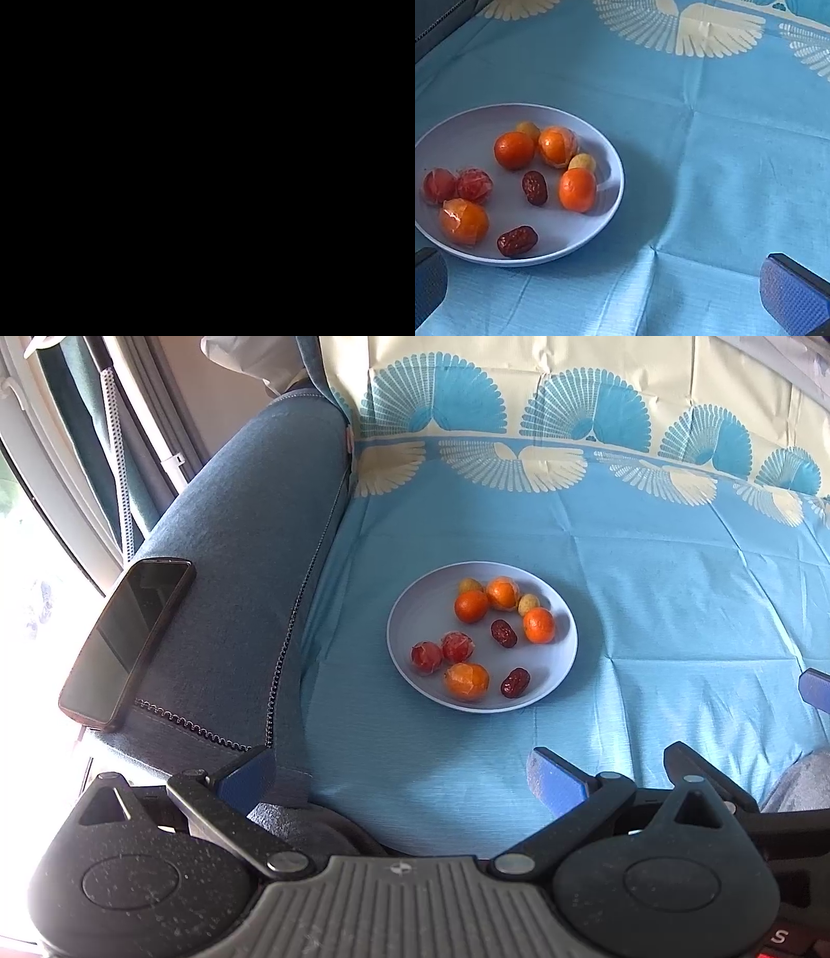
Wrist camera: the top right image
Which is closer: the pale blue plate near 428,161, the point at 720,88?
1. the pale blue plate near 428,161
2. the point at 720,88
1
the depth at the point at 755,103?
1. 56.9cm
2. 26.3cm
1
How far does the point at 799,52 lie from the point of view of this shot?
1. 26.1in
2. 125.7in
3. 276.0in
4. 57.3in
1
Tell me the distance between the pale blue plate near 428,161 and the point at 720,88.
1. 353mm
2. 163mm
1
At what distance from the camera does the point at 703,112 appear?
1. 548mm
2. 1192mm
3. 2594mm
1
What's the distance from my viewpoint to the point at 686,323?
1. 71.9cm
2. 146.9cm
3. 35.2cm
3
